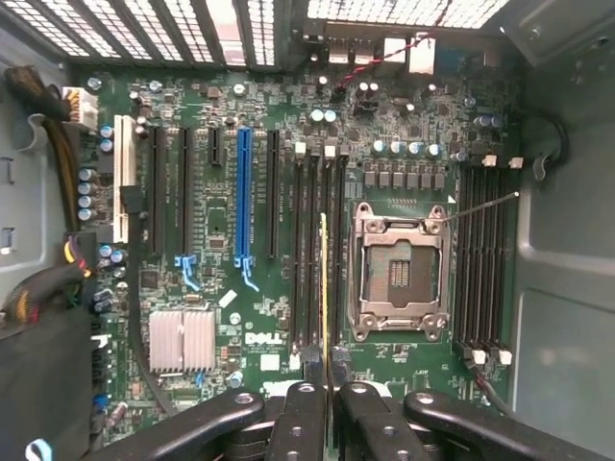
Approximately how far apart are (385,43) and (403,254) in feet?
0.476

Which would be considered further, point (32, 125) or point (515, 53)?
point (515, 53)

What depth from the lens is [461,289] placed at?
0.286 metres

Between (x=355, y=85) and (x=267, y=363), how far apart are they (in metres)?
0.213

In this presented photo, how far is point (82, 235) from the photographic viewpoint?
247 millimetres

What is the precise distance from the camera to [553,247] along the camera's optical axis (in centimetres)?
25.7

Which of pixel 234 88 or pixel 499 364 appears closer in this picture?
pixel 234 88

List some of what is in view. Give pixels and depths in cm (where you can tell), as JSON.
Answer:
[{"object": "ram", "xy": [323, 279]}, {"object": "empty silver processor socket", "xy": [398, 274], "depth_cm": 28.2}]

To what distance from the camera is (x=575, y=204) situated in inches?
9.40

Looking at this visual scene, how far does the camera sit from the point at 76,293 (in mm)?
239

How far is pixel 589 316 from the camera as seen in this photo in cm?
22.2

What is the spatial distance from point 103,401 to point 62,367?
2.78 inches

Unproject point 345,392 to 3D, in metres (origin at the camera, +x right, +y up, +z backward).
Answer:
(0.011, -0.045, -0.109)

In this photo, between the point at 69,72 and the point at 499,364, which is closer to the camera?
the point at 69,72

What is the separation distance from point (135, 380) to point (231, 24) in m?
0.247

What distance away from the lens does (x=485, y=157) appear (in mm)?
267

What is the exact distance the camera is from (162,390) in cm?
27.3

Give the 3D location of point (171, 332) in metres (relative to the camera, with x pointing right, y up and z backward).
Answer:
(-0.095, -0.068, -0.264)
